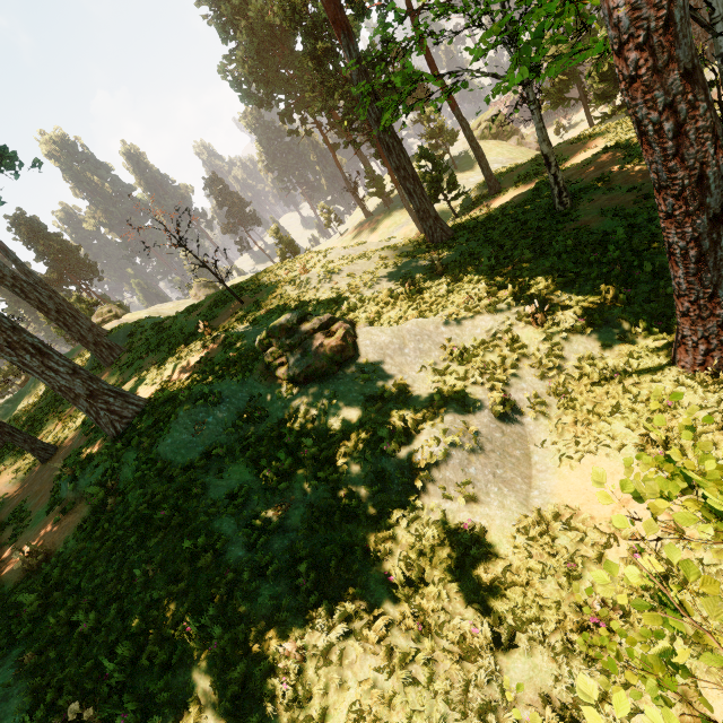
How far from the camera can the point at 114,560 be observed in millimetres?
8766

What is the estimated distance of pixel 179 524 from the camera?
28.5ft

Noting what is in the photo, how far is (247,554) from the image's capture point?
300 inches

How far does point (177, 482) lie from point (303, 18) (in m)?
37.4

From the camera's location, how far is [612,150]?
682 inches

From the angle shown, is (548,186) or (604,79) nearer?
(548,186)

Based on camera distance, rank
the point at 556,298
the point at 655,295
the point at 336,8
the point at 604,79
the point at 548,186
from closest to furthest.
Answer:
the point at 655,295 < the point at 556,298 < the point at 336,8 < the point at 548,186 < the point at 604,79

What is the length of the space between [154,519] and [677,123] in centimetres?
1254

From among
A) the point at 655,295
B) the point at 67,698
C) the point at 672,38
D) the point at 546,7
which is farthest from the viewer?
the point at 655,295

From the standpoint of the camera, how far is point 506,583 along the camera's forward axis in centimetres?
613

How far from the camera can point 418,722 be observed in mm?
4836

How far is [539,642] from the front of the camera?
539cm

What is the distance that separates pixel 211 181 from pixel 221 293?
222 feet

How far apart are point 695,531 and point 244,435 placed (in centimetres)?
1009

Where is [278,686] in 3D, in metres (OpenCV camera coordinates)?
(-1.27, 4.97, 5.53)

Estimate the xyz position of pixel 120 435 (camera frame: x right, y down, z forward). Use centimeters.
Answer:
(-824, 253, 1235)

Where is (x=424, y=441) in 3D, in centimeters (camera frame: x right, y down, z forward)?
(140, 178, 809)

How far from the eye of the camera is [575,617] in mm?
5219

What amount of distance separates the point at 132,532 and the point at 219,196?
8352 cm

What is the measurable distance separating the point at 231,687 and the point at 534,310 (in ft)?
35.5

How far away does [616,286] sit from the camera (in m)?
9.52

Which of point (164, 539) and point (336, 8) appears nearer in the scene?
point (164, 539)
